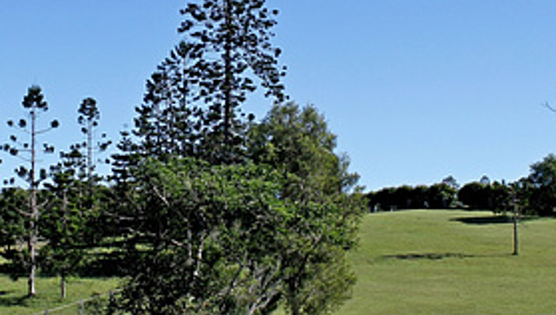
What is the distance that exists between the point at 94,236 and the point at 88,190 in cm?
4302

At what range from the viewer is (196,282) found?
62.7 feet

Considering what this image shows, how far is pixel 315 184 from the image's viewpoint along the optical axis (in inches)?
1363

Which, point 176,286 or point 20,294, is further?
point 20,294

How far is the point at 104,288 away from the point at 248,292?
1371 inches

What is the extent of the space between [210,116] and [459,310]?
600 inches

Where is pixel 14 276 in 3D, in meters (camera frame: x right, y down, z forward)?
(-15.74, 7.10, 52.30)

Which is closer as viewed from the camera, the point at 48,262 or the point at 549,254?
the point at 48,262

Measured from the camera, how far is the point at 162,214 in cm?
1992

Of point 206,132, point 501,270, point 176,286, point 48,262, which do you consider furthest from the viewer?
point 501,270

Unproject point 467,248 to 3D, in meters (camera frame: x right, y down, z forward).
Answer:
(14.36, 6.94, 69.76)

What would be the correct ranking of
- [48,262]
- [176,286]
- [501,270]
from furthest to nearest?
[501,270], [48,262], [176,286]

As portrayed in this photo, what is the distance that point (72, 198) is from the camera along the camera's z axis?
199 feet

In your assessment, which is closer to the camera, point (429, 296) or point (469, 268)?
point (429, 296)

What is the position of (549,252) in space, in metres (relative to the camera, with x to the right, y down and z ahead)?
(19.47, 6.86, 66.51)

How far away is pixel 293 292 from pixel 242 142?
7.85 m

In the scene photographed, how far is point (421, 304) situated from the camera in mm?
45608

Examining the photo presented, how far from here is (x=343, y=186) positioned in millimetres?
46902

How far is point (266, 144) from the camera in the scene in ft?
127

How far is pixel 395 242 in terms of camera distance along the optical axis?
73.5 metres

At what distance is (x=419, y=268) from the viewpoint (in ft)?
197

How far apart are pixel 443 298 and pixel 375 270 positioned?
1212 centimetres

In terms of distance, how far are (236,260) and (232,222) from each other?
871 mm
